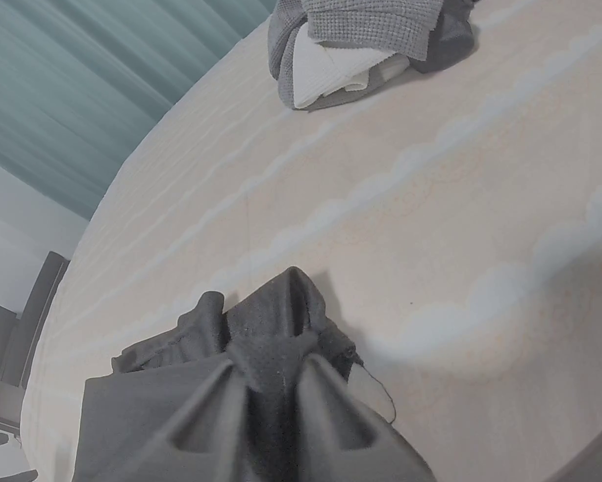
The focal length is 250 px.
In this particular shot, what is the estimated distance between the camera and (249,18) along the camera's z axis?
977mm

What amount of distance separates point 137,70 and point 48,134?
0.954 meters

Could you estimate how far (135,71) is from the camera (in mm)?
1068

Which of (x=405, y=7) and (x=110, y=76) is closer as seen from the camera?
(x=405, y=7)

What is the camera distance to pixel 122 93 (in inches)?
45.42

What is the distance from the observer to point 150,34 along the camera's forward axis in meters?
0.932

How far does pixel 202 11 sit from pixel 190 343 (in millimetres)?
1471

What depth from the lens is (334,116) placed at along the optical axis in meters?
0.187

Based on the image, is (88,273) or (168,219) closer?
(168,219)

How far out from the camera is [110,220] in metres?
0.590

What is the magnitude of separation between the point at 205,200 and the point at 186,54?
1.353m

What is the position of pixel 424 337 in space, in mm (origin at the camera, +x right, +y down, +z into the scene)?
(47, 36, 90)

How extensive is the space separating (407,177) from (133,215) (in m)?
0.487

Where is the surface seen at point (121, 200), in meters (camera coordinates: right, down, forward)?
(-0.509, -0.111, 0.610)

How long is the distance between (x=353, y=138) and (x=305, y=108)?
7.3cm

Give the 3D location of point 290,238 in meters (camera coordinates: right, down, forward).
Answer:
(-0.006, -0.001, 0.153)

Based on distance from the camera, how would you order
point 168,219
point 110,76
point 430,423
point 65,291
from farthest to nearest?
point 110,76
point 65,291
point 168,219
point 430,423

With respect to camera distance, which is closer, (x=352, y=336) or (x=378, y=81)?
(x=352, y=336)

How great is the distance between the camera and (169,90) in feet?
3.965

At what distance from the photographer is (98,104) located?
1.164m

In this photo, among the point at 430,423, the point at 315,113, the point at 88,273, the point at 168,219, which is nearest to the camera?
the point at 430,423

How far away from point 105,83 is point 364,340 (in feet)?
5.931

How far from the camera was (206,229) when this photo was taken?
0.220 metres
